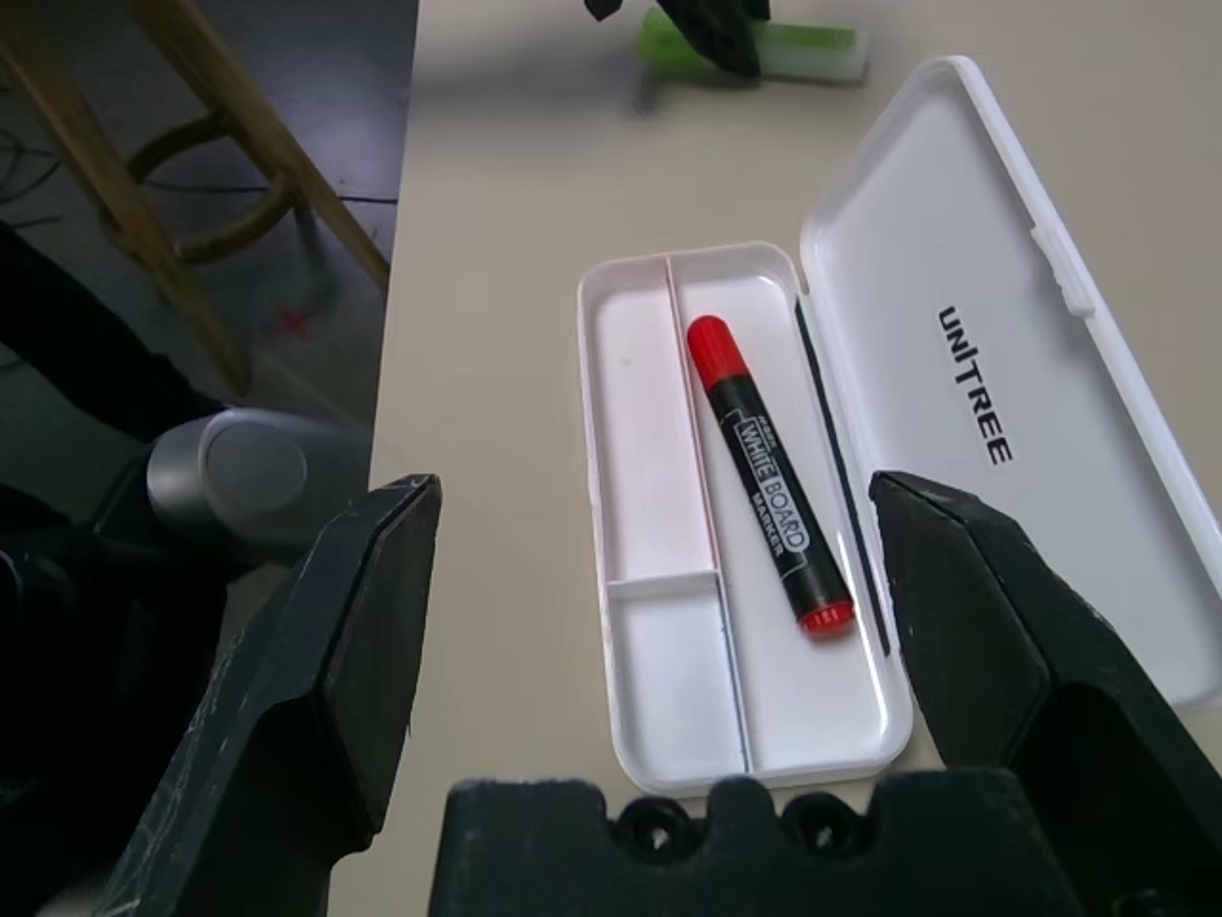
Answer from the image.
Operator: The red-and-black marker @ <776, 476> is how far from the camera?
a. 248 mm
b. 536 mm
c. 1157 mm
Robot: a. 248 mm
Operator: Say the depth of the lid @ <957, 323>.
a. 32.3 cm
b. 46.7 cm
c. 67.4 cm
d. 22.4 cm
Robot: d. 22.4 cm
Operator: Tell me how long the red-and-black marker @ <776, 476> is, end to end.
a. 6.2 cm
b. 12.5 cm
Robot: b. 12.5 cm
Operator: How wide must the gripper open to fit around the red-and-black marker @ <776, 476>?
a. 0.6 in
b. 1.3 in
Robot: a. 0.6 in
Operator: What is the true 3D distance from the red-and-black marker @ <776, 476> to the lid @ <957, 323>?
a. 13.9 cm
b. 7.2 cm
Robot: b. 7.2 cm
